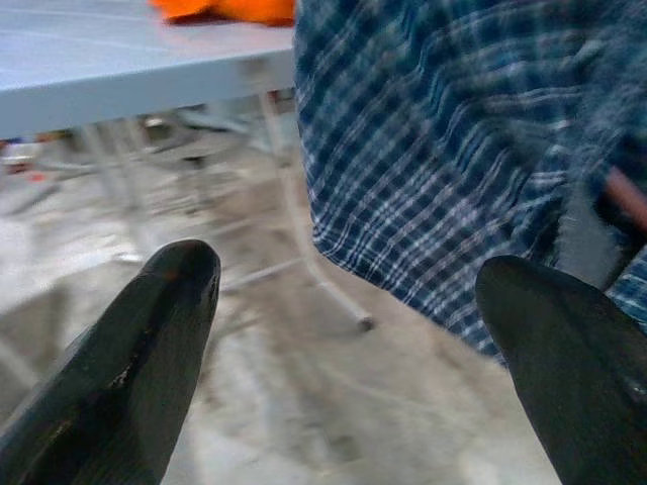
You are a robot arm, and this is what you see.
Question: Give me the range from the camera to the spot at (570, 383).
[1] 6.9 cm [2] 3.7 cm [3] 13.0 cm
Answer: 1

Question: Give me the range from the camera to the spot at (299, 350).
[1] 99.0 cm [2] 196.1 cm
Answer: 1

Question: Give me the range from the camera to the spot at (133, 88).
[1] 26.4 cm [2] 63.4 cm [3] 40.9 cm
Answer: 3

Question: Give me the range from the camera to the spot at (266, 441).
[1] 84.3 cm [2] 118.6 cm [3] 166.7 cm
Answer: 1

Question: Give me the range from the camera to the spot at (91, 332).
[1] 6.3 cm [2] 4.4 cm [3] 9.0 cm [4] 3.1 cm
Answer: 1

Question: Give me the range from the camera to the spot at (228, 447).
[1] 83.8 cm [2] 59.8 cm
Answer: 1

